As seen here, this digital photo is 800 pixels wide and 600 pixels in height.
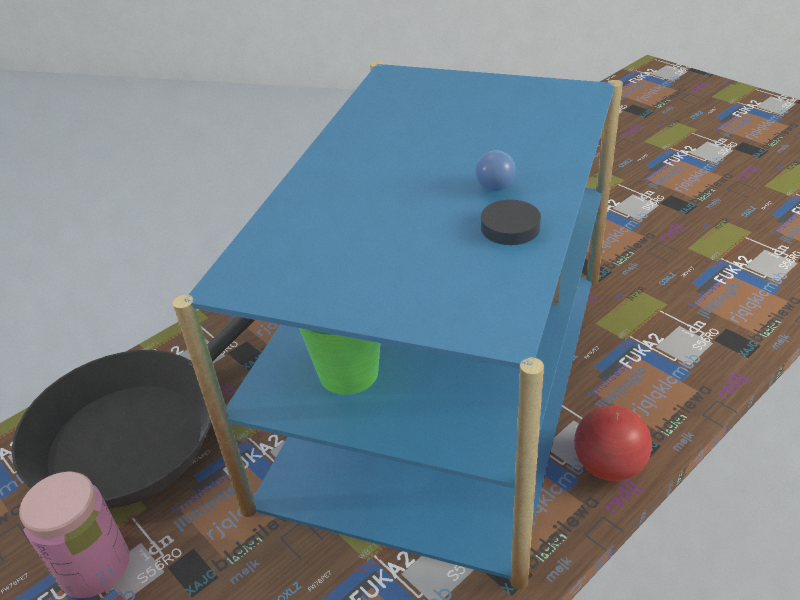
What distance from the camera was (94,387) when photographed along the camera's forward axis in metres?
1.040

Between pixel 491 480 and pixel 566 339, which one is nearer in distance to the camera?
pixel 491 480

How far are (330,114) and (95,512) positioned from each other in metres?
2.778

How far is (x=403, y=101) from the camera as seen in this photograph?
0.965 metres

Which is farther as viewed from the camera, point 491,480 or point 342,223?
point 342,223

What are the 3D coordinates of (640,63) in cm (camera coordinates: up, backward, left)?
(50.8, -171.1, -51.6)

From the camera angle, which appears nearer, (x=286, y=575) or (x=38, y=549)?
(x=38, y=549)

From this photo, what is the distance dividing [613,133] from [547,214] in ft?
0.974

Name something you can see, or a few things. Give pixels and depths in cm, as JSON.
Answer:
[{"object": "jar", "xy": [74, 534], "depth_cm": 76.5}, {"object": "pan", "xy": [120, 422], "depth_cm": 100.9}]

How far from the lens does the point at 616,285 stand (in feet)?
3.791

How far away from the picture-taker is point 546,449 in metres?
0.929

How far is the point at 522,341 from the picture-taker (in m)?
0.632

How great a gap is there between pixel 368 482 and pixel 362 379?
0.171m

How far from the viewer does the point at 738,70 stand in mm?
3068

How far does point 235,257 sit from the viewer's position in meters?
0.744

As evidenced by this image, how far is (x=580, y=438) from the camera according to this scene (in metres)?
0.877

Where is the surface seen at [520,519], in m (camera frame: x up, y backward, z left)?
(-0.200, -0.727, -0.110)

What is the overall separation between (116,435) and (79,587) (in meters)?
0.222
